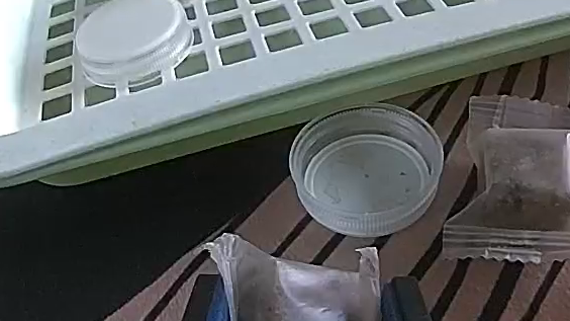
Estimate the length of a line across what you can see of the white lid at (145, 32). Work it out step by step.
Physical span ≈ 3.9 cm
Opposite edges: (76, 54), (188, 20)
Apparent span = sqrt((188 - 76)^2 + (54 - 20)^2) = 117 px
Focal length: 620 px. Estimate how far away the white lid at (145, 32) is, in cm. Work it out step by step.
Depth = focal length * physical span / apparent span = 620 * 3.9 / 117 = 20.7 cm
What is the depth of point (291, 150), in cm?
16.8
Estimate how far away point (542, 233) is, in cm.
13.9
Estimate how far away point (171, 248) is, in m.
0.164
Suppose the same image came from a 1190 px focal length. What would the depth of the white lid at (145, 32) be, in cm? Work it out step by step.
Depth = focal length * physical span / apparent span = 1190 * 3.9 / 117 = 39.7 cm
